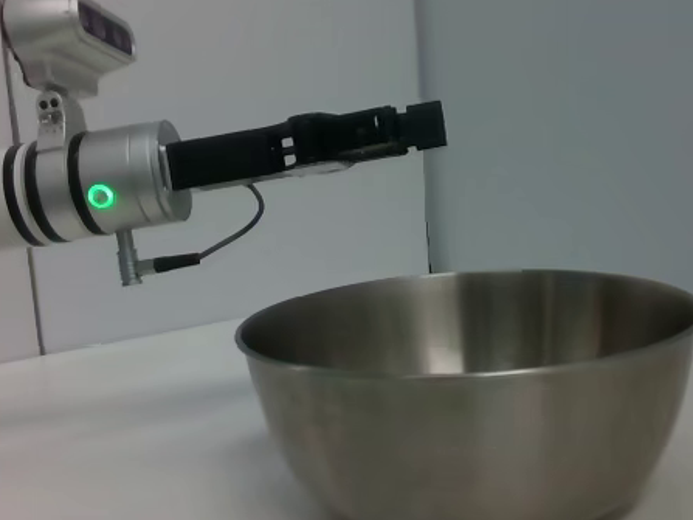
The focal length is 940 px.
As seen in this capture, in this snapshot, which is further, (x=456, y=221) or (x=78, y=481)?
(x=456, y=221)

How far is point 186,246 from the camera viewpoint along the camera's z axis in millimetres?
889

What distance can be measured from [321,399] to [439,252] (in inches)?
25.75

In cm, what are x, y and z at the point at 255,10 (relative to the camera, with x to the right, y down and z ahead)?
(-8.6, -23.6, 88.9)

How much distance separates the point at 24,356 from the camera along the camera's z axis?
838 mm

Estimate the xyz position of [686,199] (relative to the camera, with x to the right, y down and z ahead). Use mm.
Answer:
(260, -46, 706)

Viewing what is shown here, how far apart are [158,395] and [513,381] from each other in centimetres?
39.7

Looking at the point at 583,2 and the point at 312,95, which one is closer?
the point at 583,2

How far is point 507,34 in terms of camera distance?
2.802 feet

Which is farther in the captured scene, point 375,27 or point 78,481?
point 375,27

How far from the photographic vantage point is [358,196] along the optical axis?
0.971 meters

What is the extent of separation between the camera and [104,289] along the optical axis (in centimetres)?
86.1

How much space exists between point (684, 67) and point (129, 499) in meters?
0.487

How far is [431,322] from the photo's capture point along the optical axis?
1.821ft

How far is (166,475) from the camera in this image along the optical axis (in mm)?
528

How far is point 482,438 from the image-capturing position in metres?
0.356

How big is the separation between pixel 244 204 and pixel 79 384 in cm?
24.9
